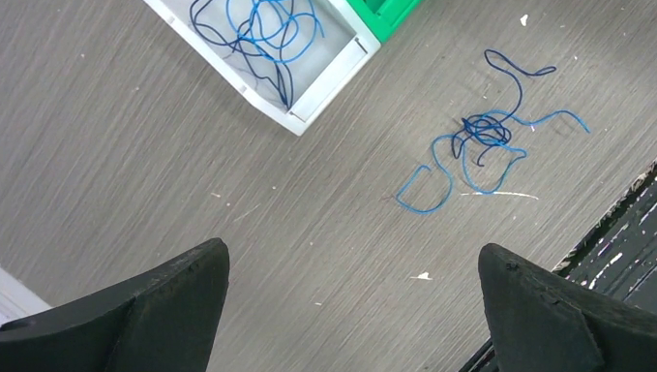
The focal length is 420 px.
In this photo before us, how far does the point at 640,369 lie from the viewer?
59 mm

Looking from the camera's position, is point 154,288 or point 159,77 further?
point 159,77

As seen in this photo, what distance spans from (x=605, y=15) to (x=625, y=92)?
78 millimetres

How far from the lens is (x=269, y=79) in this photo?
428mm

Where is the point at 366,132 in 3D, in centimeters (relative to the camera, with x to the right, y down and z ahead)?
(4.1, -5.7, 44.2)

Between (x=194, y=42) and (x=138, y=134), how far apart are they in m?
0.156

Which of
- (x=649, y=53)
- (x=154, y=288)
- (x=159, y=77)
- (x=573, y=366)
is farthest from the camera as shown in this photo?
(x=159, y=77)

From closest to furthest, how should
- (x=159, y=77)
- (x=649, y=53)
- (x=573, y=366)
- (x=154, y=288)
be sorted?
(x=573, y=366) < (x=154, y=288) < (x=649, y=53) < (x=159, y=77)

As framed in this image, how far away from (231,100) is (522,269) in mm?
405

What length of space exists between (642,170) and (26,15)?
2.234 feet

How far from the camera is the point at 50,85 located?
0.496 m

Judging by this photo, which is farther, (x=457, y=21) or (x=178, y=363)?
(x=457, y=21)

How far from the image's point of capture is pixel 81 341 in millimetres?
73

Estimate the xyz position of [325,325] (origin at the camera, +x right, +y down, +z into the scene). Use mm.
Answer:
(-3, 158, 472)

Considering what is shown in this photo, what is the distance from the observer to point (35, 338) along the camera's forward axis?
0.064m

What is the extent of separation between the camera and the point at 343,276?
46.3 cm

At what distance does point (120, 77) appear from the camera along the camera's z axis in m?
0.481

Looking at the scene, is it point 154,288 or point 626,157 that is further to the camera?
point 626,157

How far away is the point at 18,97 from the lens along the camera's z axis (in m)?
0.504

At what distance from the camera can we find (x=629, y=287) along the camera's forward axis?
410 millimetres

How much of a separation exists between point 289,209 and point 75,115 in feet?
0.878

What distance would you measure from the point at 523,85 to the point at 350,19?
0.615 ft

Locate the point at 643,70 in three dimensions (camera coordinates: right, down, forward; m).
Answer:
(0.311, -0.114, 0.389)
